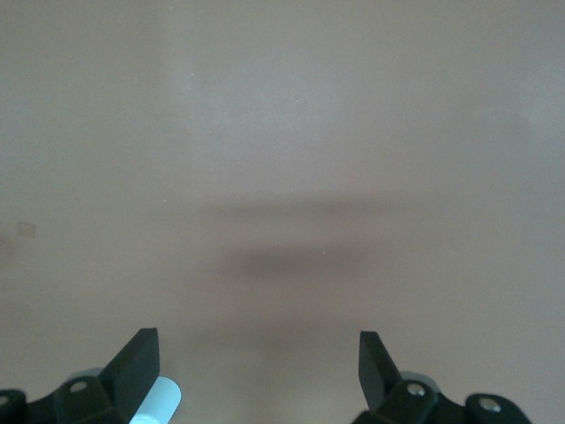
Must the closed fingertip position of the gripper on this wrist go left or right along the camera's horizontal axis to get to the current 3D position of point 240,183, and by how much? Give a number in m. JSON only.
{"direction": "left", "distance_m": 0.060}

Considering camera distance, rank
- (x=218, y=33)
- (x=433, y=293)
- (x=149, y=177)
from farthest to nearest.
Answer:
(x=433, y=293), (x=149, y=177), (x=218, y=33)

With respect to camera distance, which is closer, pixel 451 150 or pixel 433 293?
pixel 451 150

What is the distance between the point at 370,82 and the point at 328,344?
446 millimetres

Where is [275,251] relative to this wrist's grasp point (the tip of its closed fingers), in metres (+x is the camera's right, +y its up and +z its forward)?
(-0.004, -0.004, 0.408)

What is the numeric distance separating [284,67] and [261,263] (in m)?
0.314

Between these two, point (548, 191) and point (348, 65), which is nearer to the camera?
point (348, 65)

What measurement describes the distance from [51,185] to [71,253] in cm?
11.4

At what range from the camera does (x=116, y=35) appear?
1.658 feet

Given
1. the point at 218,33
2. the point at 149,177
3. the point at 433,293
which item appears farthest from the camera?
the point at 433,293

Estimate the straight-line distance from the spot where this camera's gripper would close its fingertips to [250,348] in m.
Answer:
0.479

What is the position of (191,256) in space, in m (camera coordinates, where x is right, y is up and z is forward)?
(-0.157, -0.072, 0.571)

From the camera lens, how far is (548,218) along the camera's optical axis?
569mm

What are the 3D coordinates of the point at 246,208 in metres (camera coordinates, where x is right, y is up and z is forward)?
(-0.062, 0.009, 0.558)

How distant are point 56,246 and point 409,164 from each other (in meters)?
0.596

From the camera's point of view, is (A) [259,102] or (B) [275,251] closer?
(A) [259,102]

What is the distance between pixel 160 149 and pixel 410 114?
399 mm

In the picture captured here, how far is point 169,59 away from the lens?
51.3 cm

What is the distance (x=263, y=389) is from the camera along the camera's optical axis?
62.1 cm

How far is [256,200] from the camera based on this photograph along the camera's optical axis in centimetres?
55.6

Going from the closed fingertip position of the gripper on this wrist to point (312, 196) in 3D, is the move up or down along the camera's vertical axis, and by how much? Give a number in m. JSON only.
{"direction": "up", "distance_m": 0.087}

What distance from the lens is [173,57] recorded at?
0.513 metres

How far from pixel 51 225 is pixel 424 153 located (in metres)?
0.618

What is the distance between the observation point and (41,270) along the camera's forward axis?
0.571 metres

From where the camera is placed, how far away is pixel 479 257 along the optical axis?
1.900 ft

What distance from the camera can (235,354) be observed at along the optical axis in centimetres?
60.7

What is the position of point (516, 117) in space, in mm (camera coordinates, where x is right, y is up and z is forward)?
(368, 152, 538)
